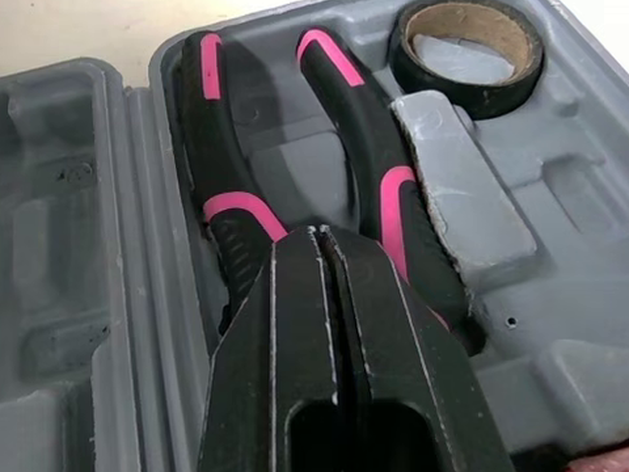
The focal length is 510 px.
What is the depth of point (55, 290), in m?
0.122
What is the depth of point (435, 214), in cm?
11.1
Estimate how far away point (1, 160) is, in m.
0.148
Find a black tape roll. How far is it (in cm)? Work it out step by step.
Location: (488, 22)
Opposite edges: (398, 25), (536, 79)
Size in pixels = √((536 − 398)² + (79 − 25)²) = 148 px
True size ≈ 3.8 cm
Distance from the camera = focal length × true size / size in pixels = 510 × 3.8 / 148 = 13.1 cm
